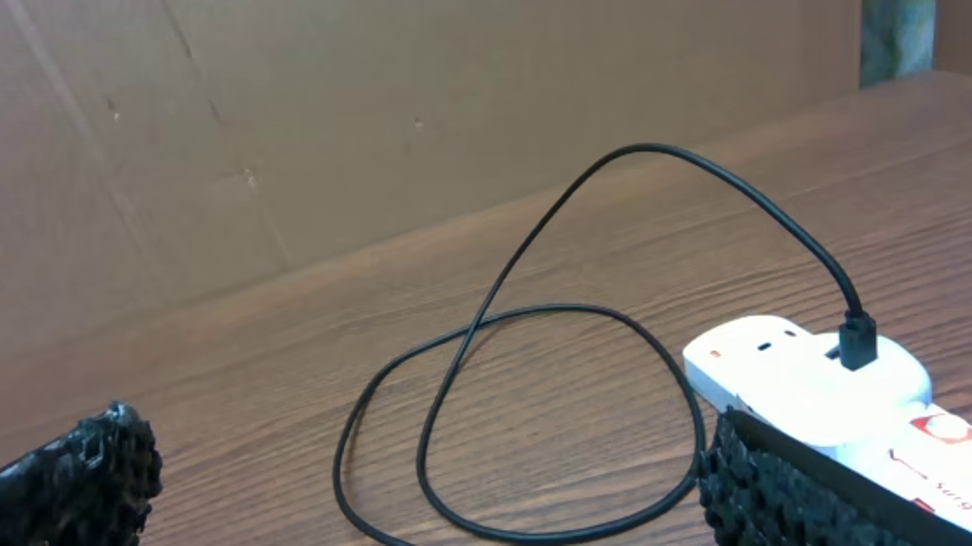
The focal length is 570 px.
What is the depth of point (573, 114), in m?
0.603
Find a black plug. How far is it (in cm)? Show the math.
Location: (859, 327)
Endpoints: (858, 313), (858, 367)
Size in pixels = 367 − 313 = 54 px
True size ≈ 2.3 cm
Depth = focal length × true size ÷ size in pixels = 570 × 2.3 ÷ 54 = 24.3 cm
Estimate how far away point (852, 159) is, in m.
0.475
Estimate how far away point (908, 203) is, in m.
0.403
